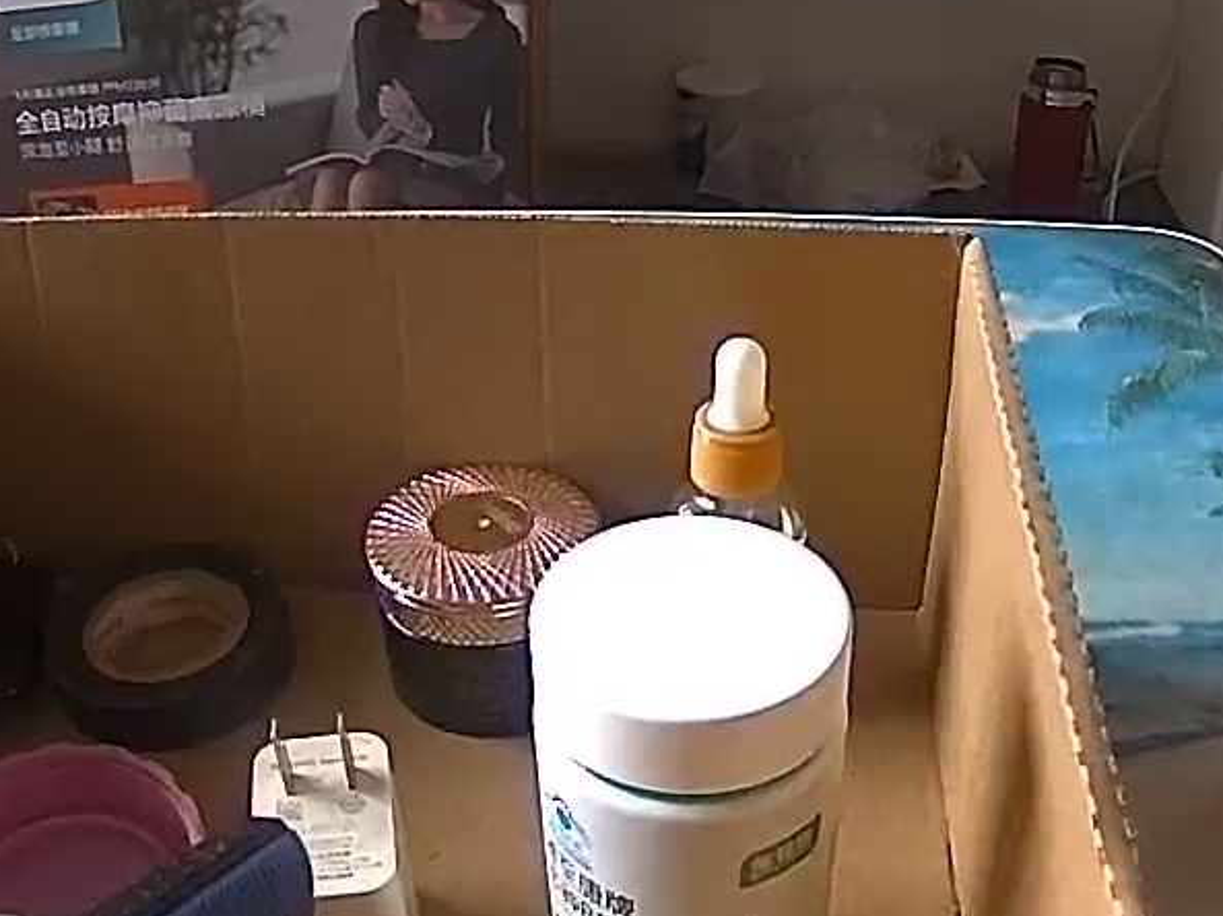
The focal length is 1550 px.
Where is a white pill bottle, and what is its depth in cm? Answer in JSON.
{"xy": [689, 642], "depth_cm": 24.6}
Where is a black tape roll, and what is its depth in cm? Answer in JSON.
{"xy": [174, 642], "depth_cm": 38.8}
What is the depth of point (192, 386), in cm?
38.8
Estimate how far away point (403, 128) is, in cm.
114.6
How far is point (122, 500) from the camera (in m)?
0.41
